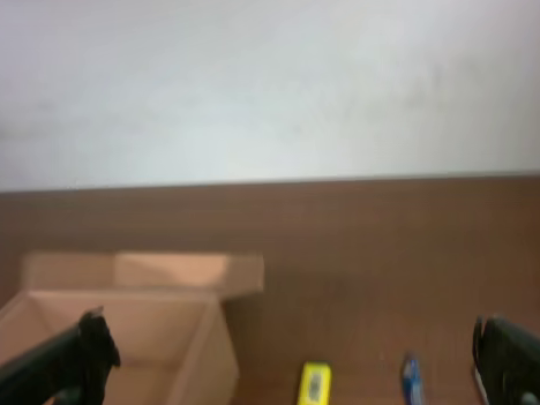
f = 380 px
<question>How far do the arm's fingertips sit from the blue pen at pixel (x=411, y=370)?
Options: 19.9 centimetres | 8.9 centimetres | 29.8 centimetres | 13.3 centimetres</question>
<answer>29.8 centimetres</answer>
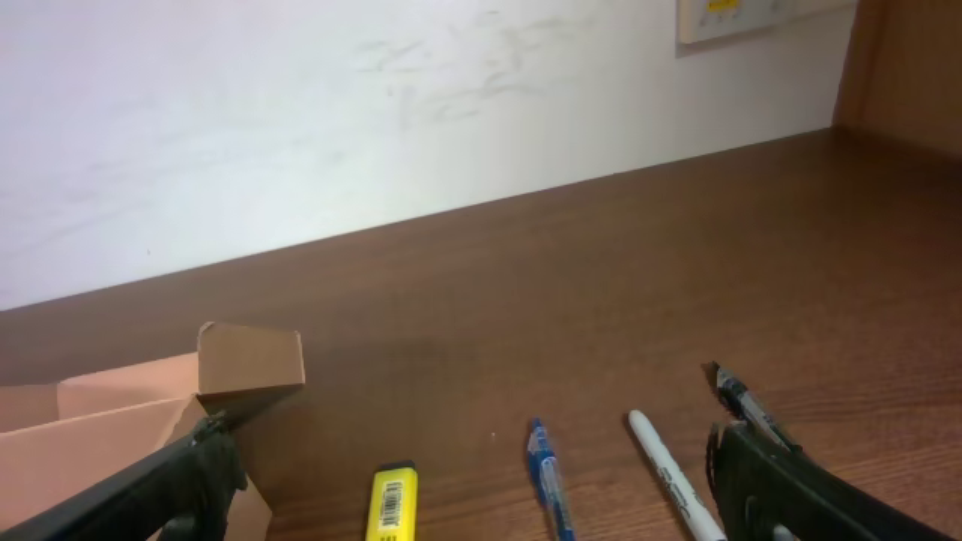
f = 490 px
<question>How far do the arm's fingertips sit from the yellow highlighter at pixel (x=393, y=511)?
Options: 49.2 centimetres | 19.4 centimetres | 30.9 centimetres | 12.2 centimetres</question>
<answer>19.4 centimetres</answer>
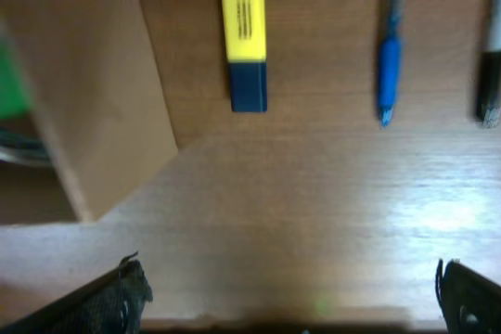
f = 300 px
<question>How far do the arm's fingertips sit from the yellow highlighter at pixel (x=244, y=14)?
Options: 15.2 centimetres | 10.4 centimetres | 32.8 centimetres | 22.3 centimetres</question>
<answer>15.2 centimetres</answer>
